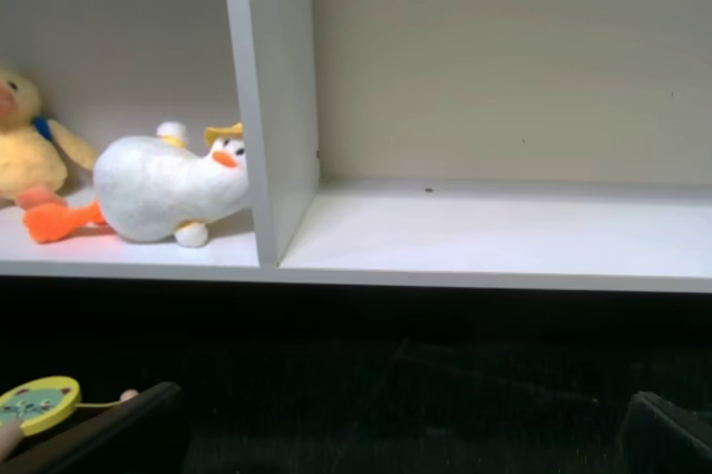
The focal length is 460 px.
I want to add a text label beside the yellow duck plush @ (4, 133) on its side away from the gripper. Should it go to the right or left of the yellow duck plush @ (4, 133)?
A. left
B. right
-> A
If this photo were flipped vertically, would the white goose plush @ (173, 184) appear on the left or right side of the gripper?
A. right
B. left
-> B
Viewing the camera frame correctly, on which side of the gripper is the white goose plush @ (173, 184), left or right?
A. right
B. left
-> B
